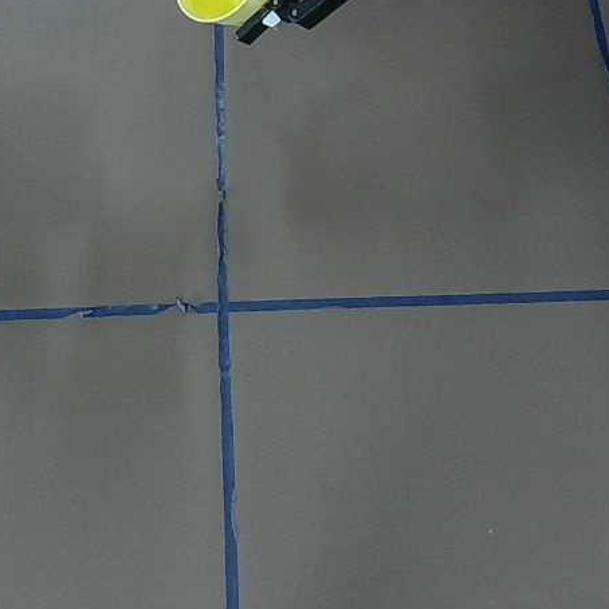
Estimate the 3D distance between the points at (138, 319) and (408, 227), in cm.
26.5
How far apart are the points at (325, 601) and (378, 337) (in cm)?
22.1
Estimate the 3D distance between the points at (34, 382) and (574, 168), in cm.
54.7
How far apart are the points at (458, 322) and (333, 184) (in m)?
0.175
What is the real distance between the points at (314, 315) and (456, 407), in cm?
14.7
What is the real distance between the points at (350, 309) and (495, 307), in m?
0.133
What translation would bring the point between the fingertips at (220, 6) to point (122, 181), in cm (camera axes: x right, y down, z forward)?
-10.2, 14.1, 12.4
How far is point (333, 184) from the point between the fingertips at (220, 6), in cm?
22.1
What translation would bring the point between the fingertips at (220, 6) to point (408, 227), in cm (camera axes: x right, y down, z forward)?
16.9, 18.4, 12.2
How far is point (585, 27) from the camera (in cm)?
97.4
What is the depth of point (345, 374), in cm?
81.6
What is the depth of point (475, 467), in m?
0.787
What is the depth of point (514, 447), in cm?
79.5
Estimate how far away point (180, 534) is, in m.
0.755
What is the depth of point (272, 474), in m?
0.777
